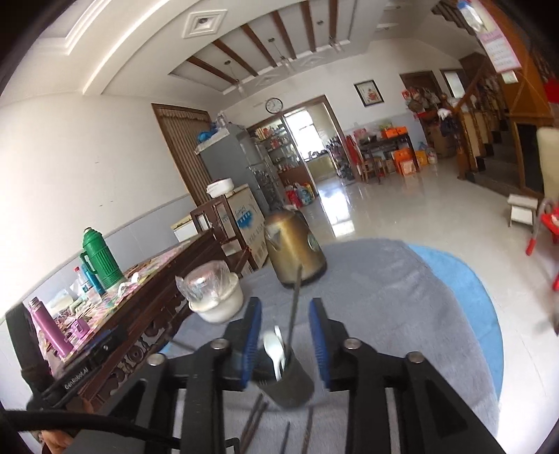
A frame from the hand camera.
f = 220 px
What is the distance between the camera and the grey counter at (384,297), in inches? Looks like 16.5 in.
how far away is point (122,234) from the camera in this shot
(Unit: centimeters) 144.7 cm from the camera.
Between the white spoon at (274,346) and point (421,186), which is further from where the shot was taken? The more distant is point (421,186).
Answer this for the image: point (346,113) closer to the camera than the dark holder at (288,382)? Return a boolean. false
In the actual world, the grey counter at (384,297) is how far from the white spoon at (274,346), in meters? Just about 0.269 m.
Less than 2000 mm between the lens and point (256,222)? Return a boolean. false
